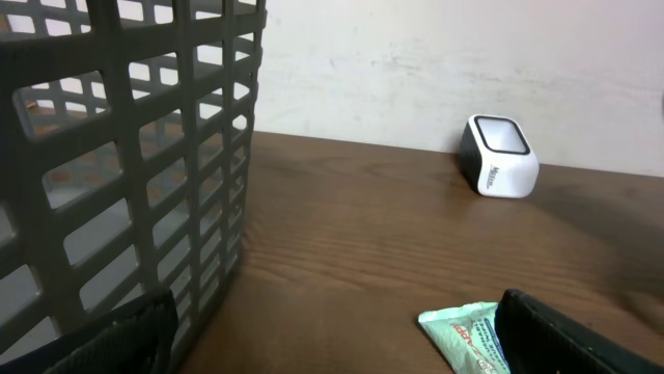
1. Roughly where is the green packet relative to the camera, in mm? Use x right, y down, z forward for the axes and give x, y, z.
[102, 113, 269]
2. Relative to the camera, where is the white barcode scanner? Axes are x right, y down, z forward; units are mm.
[232, -35, 468]
